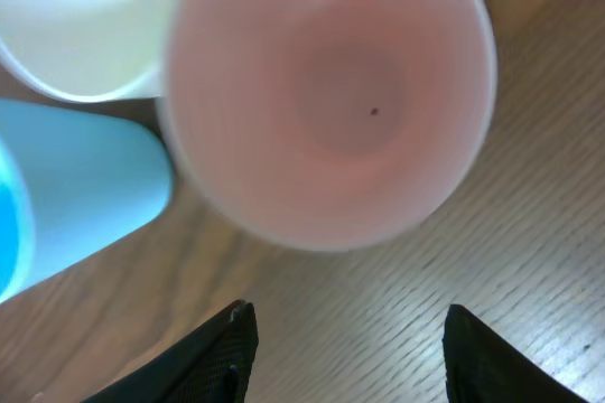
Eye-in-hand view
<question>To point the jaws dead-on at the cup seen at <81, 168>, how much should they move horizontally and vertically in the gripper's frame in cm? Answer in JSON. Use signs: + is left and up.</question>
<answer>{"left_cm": 9.9, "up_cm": 2.6}</answer>
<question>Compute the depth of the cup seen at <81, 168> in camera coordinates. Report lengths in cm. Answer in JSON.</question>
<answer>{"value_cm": 13.5}</answer>
